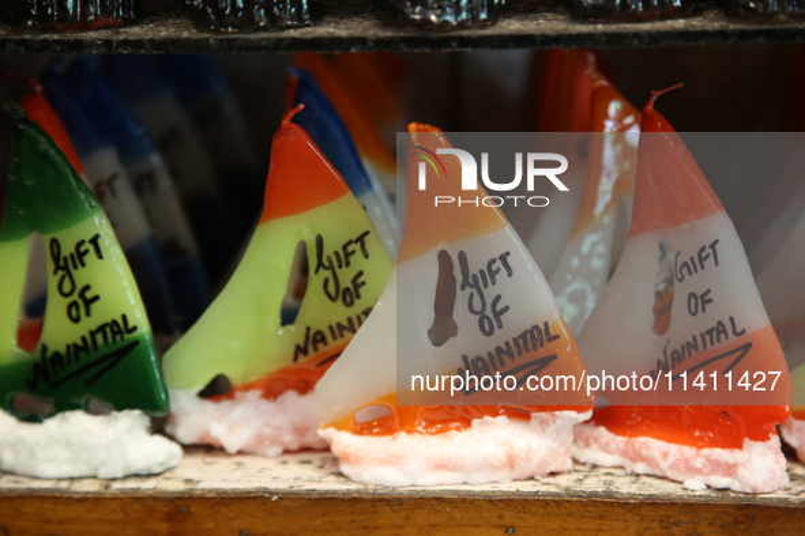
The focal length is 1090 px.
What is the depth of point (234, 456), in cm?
35.2
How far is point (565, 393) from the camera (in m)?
0.33
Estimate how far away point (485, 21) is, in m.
0.30
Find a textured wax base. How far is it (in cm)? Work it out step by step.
Location: (461, 452)
Edge pixels: (341, 463), (570, 444)
Apparent span = sqrt((570 - 341)**2 + (463 - 444)**2) = 230 px
Real span ~ 7.0 cm
Distance = focal length * real span / apparent span = 1090 * 7.0 / 230 = 33.2 cm
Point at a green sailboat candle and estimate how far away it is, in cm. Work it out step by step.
Location: (263, 323)
Edge pixels: (225, 448), (334, 170)
Apparent span = sqrt((334 - 225)**2 + (448 - 170)**2) = 299 px
Real span ~ 9.5 cm
Distance = focal length * real span / apparent span = 1090 * 9.5 / 299 = 34.6 cm
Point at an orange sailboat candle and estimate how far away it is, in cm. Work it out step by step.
Location: (685, 346)
Edge pixels: (655, 93), (699, 484)
Apparent span = sqrt((699 - 655)**2 + (484 - 93)**2) = 393 px
Real span ~ 12.0 cm
Distance = focal length * real span / apparent span = 1090 * 12.0 / 393 = 33.3 cm
